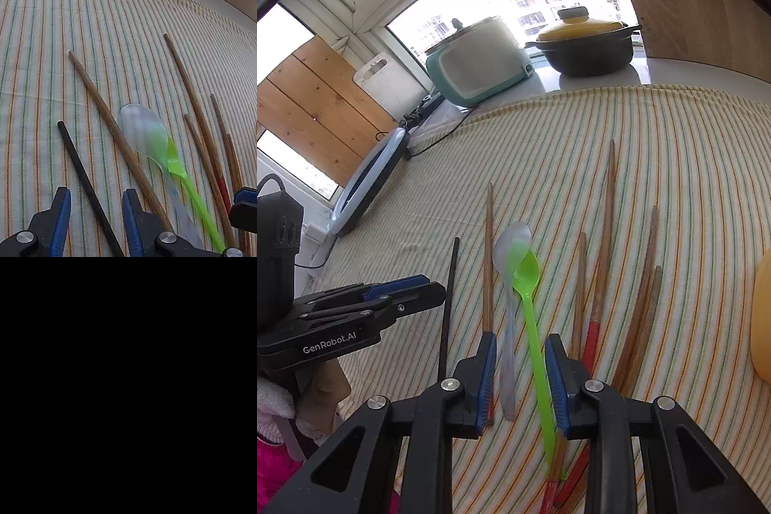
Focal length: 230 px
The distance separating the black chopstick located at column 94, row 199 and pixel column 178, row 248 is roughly 7cm.
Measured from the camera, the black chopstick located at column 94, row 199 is 14cm away.
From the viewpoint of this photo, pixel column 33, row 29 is 17cm away.
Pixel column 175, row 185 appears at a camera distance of 17cm.
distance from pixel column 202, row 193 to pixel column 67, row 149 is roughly 12cm
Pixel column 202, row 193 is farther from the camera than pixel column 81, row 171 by 4cm.
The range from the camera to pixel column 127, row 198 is 11cm.
